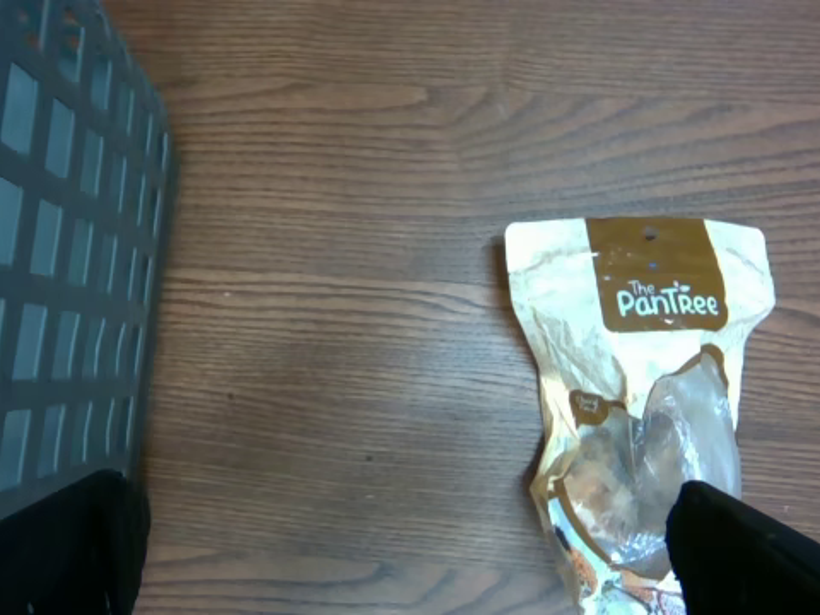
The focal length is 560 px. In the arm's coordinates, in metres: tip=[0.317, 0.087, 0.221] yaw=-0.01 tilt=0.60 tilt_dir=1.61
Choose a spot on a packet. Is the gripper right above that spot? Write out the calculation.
Packet: at (641, 291)
Going straight down, the gripper lands at: (411, 422)
Offset right in the picture ≈ 0.119 m
Offset up in the picture ≈ 0.072 m
Picture right, in the arm's axes = (cos(yaw), sin(yaw)) = (cos(-0.01), sin(-0.01)) = (1.000, -0.010)
Picture up, in the arm's axes = (-sin(yaw), cos(yaw)) = (0.010, 1.000)
Move = offset right × picture right + offset up × picture up = 0.119 × (1.000, -0.010) + 0.072 × (0.010, 1.000) = (0.120, 0.071) m
Goal = tip + move = (0.317, 0.087) + (0.120, 0.071) = (0.437, 0.158) m
Length of the move = √(0.120² + 0.071²) = 0.139 m
Lined up (within 0.02 m)? 0.139 ≥ 0.02, so no
